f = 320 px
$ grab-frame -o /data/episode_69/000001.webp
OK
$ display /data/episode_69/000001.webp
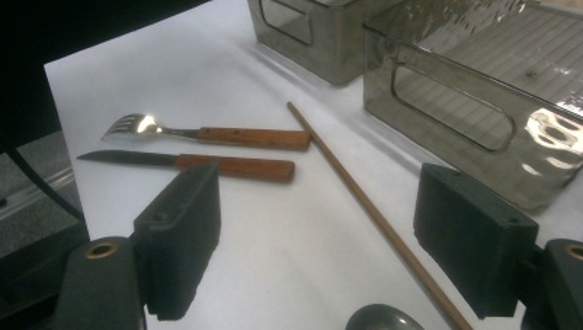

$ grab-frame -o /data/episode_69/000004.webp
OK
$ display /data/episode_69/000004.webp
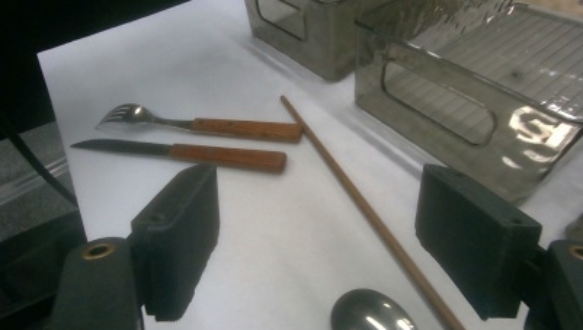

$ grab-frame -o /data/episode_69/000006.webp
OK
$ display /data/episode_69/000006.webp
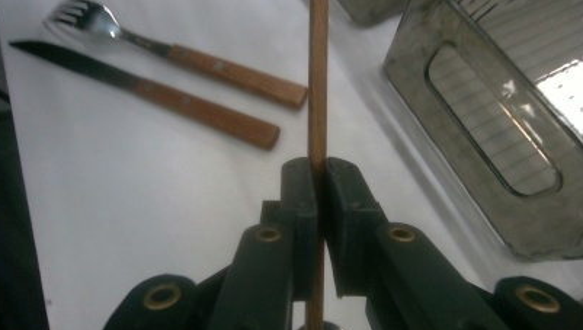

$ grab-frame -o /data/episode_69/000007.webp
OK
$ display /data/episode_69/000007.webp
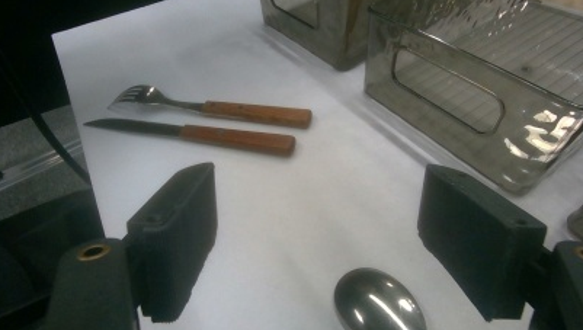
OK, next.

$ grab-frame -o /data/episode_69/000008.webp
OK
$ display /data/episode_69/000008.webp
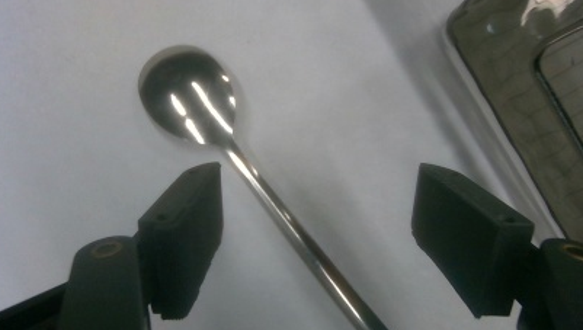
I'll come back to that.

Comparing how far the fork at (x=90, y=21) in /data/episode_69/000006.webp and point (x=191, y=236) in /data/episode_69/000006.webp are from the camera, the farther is the fork at (x=90, y=21) in /data/episode_69/000006.webp.
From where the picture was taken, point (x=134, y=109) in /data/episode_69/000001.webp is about 32 cm away.
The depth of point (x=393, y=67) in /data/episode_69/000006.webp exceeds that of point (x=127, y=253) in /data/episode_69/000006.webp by 3 cm.
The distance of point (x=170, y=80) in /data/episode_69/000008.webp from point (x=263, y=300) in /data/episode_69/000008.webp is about 11 cm.
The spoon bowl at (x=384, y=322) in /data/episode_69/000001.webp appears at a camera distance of 17 cm.
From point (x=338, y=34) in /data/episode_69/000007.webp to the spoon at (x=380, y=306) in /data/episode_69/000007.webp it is 22 cm.
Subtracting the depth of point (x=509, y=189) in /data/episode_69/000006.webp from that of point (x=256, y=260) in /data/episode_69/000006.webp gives -10 cm.
